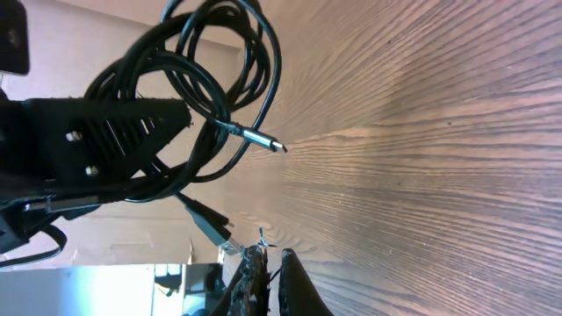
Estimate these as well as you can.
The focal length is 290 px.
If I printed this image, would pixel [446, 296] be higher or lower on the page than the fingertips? lower
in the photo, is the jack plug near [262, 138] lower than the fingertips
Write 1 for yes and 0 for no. 0
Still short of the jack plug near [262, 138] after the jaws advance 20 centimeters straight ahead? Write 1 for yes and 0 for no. 0
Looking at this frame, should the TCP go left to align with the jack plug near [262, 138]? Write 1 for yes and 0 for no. 1
